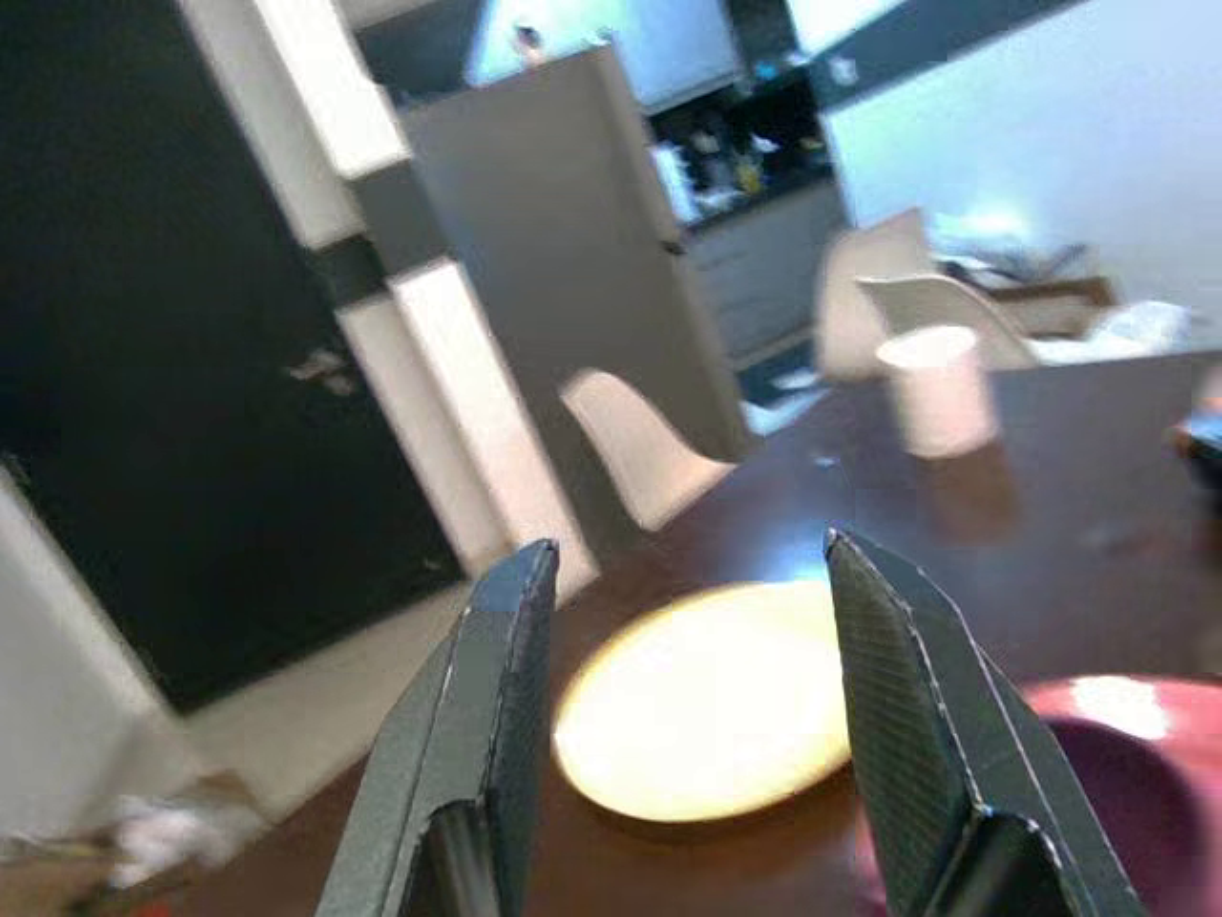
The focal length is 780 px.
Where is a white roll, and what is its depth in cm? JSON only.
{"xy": [940, 383], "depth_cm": 66.2}
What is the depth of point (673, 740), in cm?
47.1
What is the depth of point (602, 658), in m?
0.59
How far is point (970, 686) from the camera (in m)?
0.07
